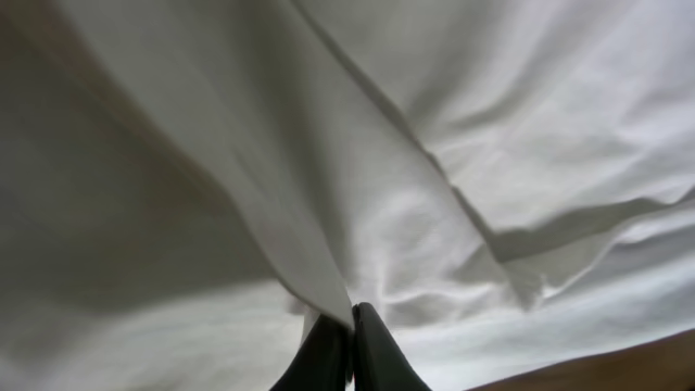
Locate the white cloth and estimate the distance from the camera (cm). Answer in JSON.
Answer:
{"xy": [327, 273], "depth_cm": 11.2}

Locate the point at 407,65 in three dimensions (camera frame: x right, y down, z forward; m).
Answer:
(0.014, -0.033, 0.088)

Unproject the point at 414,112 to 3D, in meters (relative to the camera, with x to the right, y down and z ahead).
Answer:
(0.017, -0.023, 0.095)

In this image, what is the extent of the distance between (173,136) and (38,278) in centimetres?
4.8

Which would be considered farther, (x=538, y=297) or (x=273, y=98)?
(x=538, y=297)

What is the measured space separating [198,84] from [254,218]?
3.6 centimetres

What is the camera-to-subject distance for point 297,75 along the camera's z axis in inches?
3.17

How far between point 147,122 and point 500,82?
3.55 inches

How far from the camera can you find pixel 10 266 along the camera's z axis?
7.9cm

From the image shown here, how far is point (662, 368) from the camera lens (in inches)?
10.57

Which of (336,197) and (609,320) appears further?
(609,320)

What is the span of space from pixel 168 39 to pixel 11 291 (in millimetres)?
70

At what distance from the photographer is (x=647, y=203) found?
147 mm

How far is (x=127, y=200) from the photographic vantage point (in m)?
0.082

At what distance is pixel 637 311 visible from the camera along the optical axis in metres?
0.191

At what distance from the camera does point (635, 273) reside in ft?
0.555

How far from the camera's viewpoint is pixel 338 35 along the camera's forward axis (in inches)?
3.11

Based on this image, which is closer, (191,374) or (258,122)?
(258,122)
